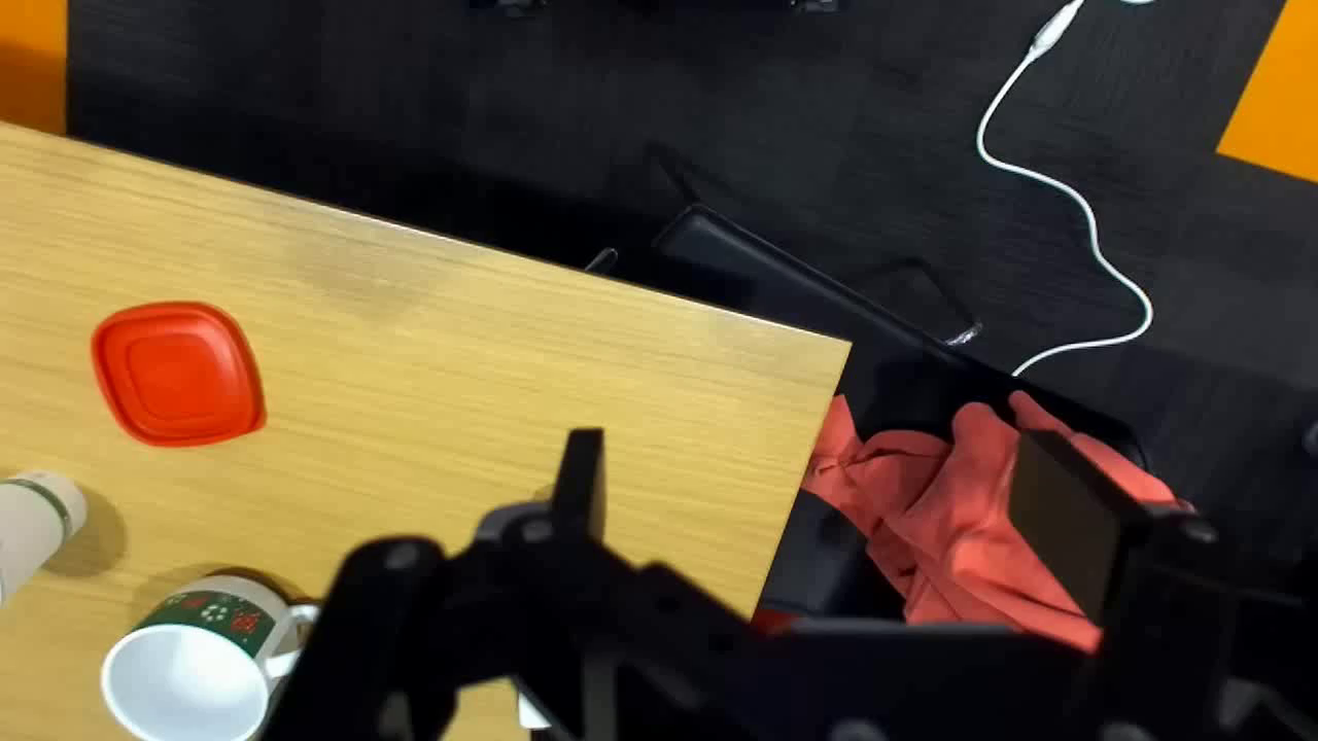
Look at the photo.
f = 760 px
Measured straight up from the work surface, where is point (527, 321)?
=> about 0.0 centimeters
